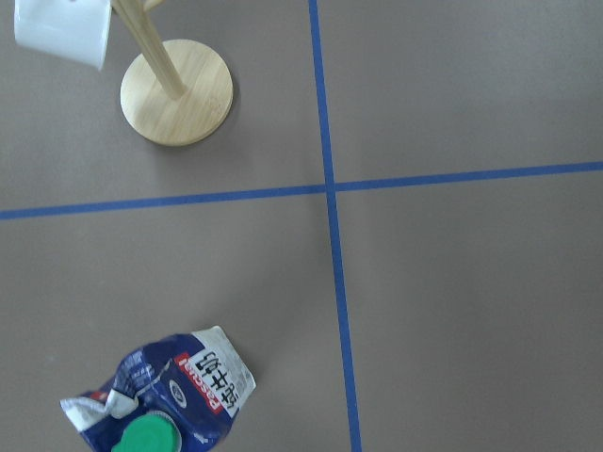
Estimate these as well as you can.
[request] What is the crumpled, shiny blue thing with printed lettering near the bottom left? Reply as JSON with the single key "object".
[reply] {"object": "packet"}
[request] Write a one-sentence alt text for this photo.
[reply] A grey surface crossed by blue lines, with a wooden stand at the top left and a blue printed packet at the bottom left.
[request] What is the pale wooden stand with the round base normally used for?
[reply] It is normally used for hanging mugs or cups.
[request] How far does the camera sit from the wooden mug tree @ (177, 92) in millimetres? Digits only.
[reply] 485
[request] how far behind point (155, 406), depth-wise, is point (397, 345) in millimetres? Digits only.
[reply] 178
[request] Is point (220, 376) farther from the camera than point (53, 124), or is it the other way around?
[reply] point (53, 124)
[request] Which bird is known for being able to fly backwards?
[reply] The hummingbird
